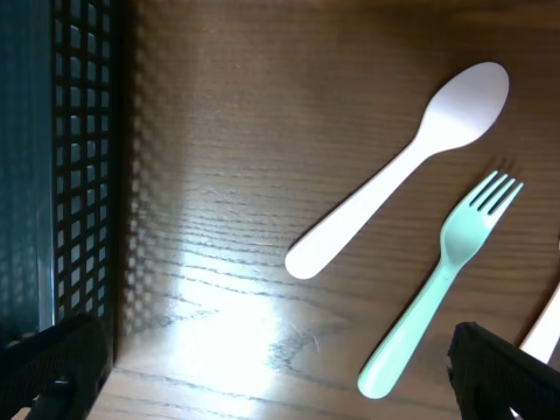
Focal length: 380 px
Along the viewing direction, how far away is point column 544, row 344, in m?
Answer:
0.232
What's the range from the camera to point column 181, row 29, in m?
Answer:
0.204
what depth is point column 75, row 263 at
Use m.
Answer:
0.184
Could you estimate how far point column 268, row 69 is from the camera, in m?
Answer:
0.207
